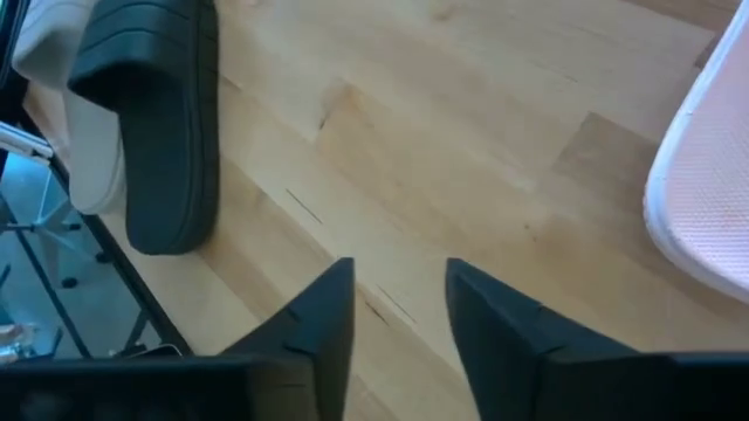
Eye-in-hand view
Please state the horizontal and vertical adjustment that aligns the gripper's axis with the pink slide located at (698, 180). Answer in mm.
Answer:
Right 95 millimetres / up 21 millimetres
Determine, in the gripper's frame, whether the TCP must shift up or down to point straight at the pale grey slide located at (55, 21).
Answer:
Up
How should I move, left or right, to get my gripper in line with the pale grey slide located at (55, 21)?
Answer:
Left
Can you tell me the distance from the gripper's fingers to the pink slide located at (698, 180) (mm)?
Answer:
~100 millimetres
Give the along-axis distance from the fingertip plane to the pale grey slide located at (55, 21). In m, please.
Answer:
~0.236 metres
